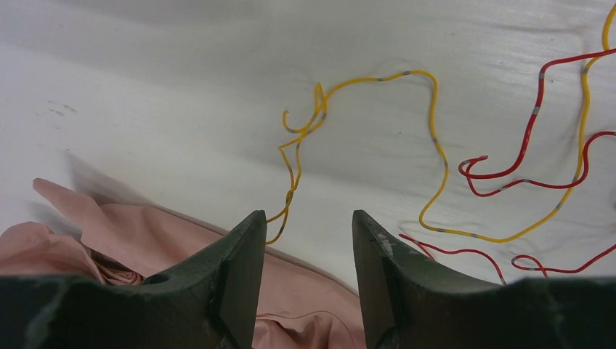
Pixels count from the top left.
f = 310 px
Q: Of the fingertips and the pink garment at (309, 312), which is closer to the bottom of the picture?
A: the pink garment at (309, 312)
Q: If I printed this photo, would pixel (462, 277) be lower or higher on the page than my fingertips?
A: lower
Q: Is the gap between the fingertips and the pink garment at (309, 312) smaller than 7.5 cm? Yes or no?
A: no
